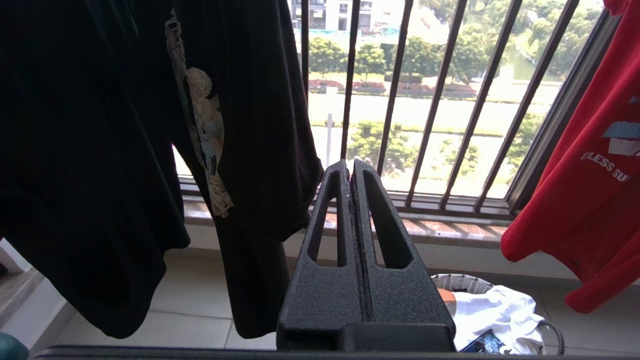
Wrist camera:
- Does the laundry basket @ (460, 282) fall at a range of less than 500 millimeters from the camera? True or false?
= False
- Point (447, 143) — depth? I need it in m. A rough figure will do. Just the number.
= 1.29
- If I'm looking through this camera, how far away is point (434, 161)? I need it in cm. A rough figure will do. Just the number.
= 134
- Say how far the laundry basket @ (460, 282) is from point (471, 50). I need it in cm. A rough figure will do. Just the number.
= 76
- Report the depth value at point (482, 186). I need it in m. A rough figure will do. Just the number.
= 1.42
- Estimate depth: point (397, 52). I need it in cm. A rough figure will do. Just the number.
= 106
